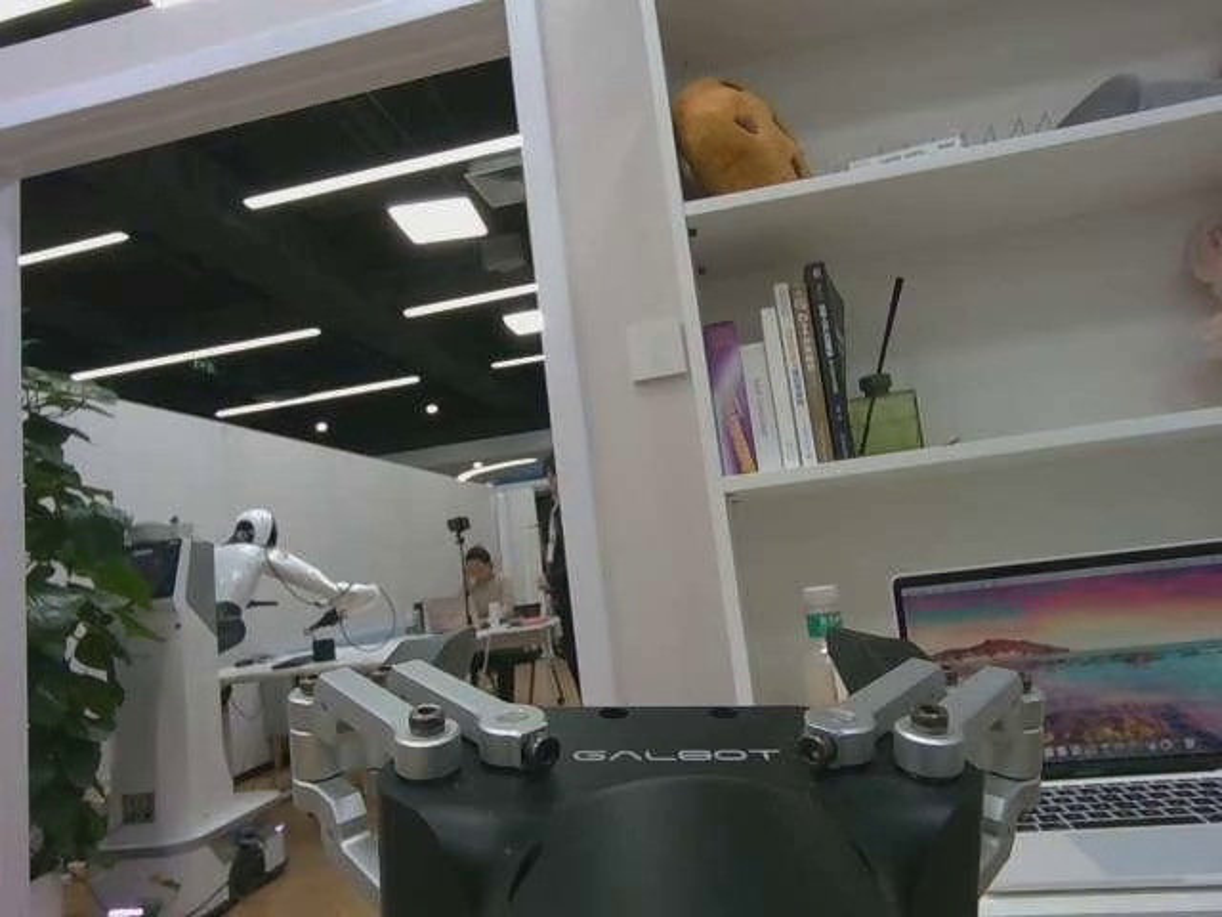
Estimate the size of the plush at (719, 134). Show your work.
Real size ~ 13.7 cm
Opposite edges: (678, 143), (779, 123)
Size in pixels = sqrt((779 - 678)**2 + (143 - 123)**2) = 103 px
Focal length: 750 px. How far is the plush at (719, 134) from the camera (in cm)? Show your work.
Depth = focal length * real size / size in pixels = 750 * 13.7 / 103 = 99.8 cm
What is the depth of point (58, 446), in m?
2.020
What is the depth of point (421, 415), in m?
7.007
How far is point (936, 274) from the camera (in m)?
1.089
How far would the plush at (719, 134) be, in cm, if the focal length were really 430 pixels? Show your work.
Depth = focal length * real size / size in pixels = 430 * 13.7 / 103 = 57.2 cm
